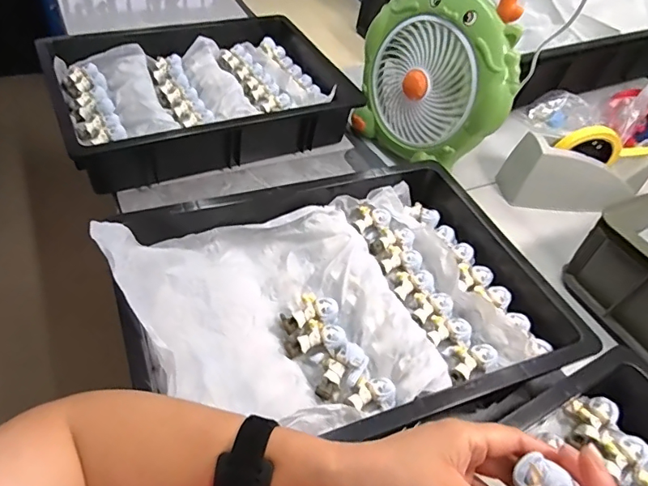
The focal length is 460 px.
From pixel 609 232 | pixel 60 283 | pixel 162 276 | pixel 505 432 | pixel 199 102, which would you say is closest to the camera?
pixel 505 432

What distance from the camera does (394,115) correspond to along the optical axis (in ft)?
2.467

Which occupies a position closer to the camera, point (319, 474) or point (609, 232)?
point (319, 474)

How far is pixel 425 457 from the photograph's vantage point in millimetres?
270

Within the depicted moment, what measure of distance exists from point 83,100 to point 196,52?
0.218m

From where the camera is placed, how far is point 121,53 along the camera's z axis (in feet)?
2.511

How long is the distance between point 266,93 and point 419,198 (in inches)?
12.38

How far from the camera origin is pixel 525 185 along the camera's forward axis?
0.730 m

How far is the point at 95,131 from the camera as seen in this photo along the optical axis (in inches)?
25.42

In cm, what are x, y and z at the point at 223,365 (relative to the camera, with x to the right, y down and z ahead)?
(-10.1, 12.2, 45.0)

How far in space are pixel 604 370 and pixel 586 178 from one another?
0.357m

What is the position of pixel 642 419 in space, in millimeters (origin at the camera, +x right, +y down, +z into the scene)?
(322, 181, 507)

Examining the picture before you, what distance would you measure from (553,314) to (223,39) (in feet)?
2.323

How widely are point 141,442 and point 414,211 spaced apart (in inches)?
17.87

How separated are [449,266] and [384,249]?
7.8 cm

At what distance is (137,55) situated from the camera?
77.4cm

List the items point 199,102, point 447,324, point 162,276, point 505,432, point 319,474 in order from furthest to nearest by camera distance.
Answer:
point 199,102 > point 447,324 > point 162,276 > point 505,432 > point 319,474

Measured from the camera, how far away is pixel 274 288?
526 mm

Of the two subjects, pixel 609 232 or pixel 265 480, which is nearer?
pixel 265 480

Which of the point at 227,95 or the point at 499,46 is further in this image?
the point at 227,95

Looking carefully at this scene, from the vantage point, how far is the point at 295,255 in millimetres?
552

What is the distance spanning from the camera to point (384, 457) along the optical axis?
27.1 cm

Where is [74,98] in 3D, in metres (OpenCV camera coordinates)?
(-0.398, -0.230, 0.702)
